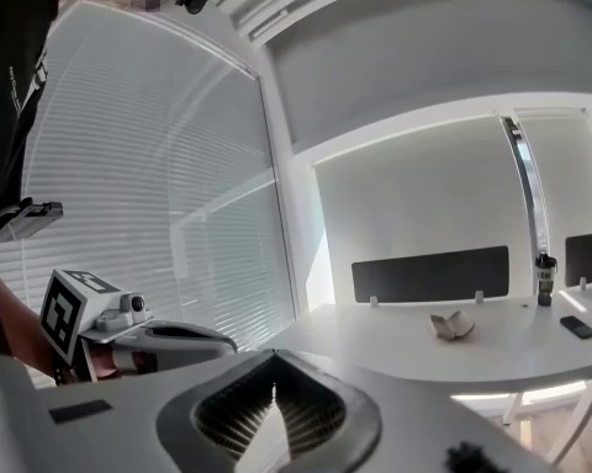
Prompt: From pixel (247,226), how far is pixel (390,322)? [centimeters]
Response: 75.2 cm.

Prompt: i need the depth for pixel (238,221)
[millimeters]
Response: 752 mm.

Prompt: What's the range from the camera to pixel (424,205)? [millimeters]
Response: 979 mm.

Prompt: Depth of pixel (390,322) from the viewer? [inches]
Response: 28.3 in.

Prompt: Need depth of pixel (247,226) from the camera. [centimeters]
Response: 78.9 cm.

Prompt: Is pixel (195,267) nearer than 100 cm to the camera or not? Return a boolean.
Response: True

